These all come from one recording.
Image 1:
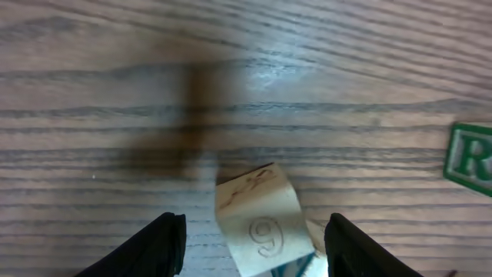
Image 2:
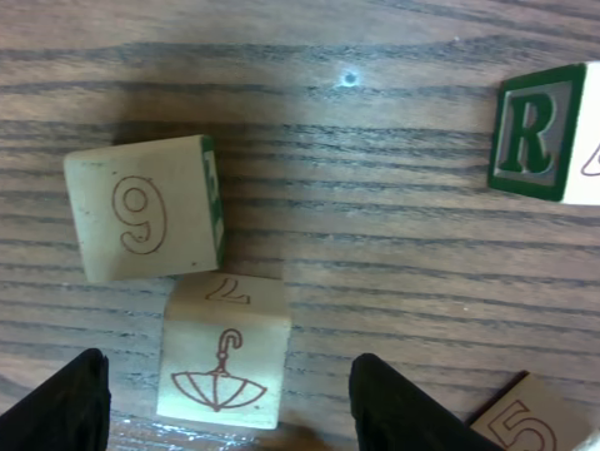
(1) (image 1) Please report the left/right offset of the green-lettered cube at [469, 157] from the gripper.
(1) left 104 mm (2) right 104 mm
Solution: 2
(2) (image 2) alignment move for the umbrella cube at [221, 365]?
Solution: left 4 mm; up 0 mm
